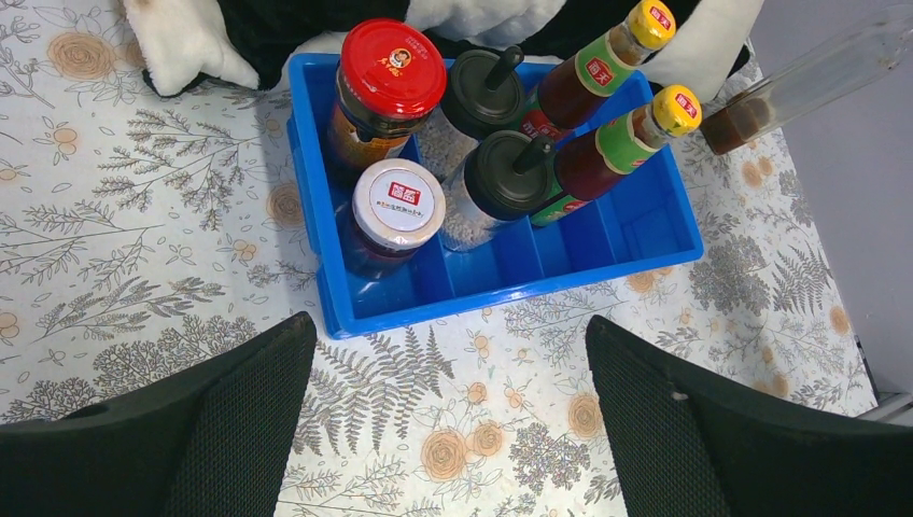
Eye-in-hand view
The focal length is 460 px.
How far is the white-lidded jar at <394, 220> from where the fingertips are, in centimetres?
Around 16.1cm
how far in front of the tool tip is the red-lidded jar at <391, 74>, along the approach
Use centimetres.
Around 18.1cm
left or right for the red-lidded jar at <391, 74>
Left
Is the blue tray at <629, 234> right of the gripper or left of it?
Right
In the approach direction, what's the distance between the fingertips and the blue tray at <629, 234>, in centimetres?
Around 26.5cm
